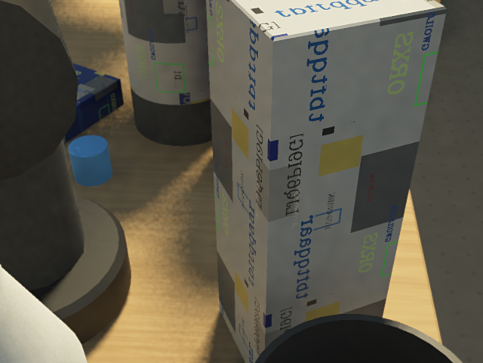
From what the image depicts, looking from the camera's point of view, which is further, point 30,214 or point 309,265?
point 30,214

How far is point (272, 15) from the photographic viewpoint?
0.214 metres

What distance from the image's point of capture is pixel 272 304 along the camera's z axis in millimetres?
281

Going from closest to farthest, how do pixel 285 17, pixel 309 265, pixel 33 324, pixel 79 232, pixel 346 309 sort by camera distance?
pixel 33 324 → pixel 285 17 → pixel 309 265 → pixel 346 309 → pixel 79 232

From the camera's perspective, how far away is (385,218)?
276mm

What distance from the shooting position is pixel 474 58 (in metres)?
1.940

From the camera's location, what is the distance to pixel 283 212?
249 millimetres

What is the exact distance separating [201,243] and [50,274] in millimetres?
111

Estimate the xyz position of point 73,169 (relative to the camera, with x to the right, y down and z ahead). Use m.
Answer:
(-0.128, -0.010, 0.469)

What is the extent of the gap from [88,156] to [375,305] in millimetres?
245

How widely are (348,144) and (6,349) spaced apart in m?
0.145

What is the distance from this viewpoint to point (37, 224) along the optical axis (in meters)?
0.321

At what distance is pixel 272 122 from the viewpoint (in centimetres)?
21.9

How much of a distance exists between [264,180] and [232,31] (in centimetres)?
5.8

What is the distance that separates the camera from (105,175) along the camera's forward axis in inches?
18.60

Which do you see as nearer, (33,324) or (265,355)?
(33,324)

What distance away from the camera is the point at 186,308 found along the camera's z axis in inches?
14.83

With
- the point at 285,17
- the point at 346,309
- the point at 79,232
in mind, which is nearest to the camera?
the point at 285,17

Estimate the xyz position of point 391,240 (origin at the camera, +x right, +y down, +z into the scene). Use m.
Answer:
(0.070, 0.027, 0.288)

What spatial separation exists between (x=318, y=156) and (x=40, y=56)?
121 mm

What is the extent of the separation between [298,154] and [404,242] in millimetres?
215

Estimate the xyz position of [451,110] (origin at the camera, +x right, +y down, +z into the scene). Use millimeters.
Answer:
(581, -195, 1696)
